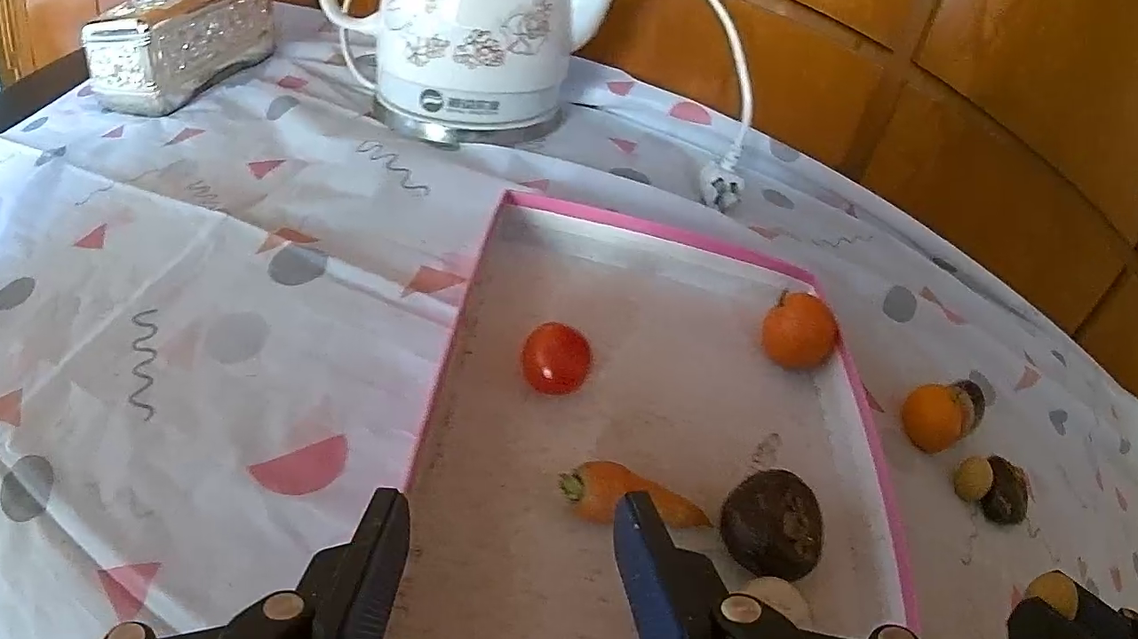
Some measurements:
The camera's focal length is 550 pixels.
Q1. Which is the more faraway one, the dark fruit at (772, 525) or the red tomato?
A1. the red tomato

Q2. gripper aperture needed for the red tomato (millimeters)?
A2. roughly 28 mm

Q3. Say the depth of the tissue box. Measure in millimeters.
A3. roughly 328 mm

